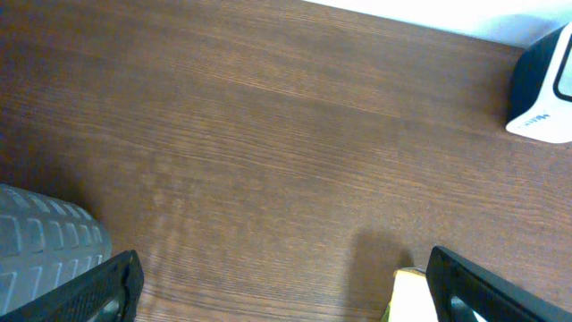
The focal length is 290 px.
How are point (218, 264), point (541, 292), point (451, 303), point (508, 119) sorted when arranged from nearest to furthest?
point (451, 303) → point (218, 264) → point (541, 292) → point (508, 119)

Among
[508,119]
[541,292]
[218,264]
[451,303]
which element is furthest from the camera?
[508,119]

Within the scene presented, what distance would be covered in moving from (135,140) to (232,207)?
5.73 inches

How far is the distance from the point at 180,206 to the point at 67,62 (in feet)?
0.789

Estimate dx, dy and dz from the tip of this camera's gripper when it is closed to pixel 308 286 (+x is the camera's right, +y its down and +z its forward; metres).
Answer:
(0.025, 0.109, 0.236)

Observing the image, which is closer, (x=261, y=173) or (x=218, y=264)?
(x=218, y=264)

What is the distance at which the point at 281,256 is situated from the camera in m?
0.336

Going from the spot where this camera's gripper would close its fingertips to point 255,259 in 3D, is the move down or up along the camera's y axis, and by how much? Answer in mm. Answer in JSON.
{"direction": "down", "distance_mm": 79}

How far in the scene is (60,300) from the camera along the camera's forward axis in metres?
0.063

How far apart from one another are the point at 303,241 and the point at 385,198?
11.6cm

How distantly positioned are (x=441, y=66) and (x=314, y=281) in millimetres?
342

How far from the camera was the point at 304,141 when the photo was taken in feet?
1.215

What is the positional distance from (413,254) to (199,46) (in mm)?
381

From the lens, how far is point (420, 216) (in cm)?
36.0

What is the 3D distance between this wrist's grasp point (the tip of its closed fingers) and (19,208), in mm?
217

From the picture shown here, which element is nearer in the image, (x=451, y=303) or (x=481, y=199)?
(x=451, y=303)

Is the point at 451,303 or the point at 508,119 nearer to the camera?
the point at 451,303

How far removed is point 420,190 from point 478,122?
13.5cm

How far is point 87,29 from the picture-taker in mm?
381

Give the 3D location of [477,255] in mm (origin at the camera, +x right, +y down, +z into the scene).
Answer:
(235, 115, 355)

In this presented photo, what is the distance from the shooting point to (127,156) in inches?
13.69

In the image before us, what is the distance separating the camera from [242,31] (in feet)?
1.309

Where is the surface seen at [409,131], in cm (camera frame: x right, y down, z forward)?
(16.3, -4.0, 38.5)

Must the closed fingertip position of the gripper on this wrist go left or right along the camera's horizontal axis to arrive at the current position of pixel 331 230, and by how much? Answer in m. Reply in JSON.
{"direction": "right", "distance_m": 0.053}

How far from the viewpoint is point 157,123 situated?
360 millimetres

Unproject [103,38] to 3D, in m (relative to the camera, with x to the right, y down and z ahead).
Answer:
(-0.244, -0.163, 0.380)

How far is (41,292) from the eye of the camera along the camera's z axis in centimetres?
20.2
